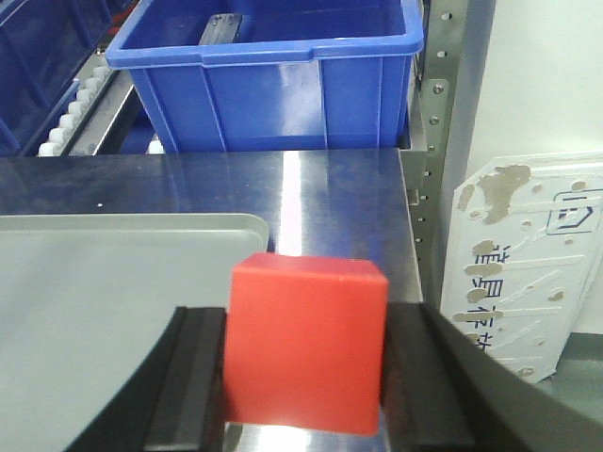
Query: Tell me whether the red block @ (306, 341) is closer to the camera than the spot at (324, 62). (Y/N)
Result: Y
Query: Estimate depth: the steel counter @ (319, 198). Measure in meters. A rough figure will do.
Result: 0.52 m
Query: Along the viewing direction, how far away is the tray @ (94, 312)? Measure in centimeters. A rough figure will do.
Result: 41 cm
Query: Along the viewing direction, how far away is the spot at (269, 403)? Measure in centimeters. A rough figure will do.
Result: 10 cm
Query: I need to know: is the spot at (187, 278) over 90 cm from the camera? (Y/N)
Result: N
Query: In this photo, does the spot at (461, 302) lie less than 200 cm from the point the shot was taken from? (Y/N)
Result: Y
